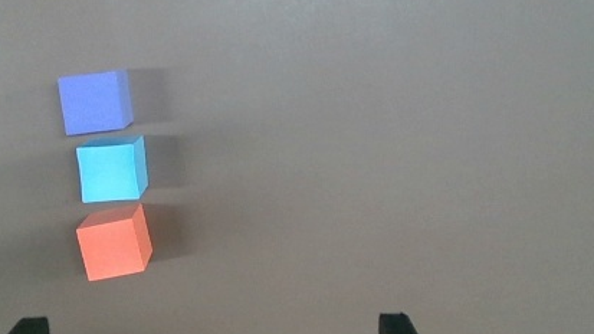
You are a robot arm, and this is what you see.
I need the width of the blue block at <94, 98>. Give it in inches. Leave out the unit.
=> 2.8
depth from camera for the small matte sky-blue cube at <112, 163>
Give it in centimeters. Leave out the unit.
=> 58.9
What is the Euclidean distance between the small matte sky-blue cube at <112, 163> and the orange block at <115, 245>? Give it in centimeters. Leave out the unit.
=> 8.9
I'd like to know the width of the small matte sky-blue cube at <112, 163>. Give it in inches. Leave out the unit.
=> 2.7
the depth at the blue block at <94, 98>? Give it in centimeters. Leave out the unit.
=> 57.3
